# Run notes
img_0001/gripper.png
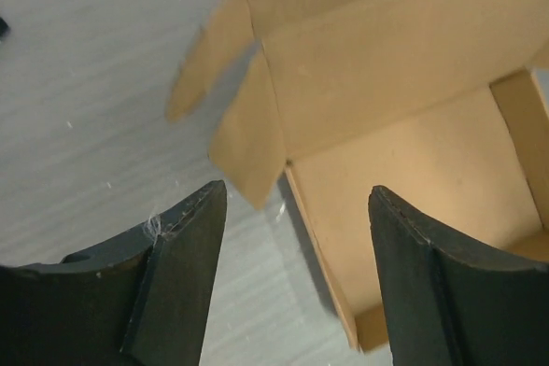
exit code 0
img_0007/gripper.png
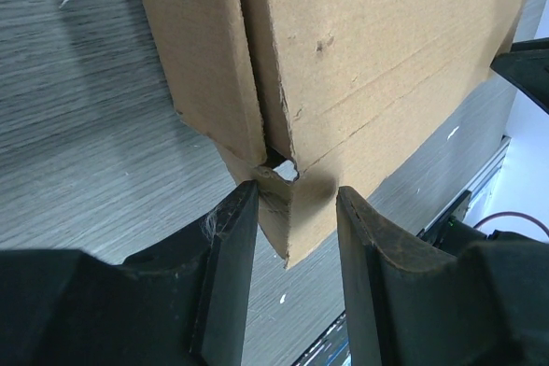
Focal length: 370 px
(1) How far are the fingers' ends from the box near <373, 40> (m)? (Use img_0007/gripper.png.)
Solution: 0.065 m
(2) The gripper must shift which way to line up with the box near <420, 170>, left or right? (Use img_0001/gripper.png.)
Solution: right
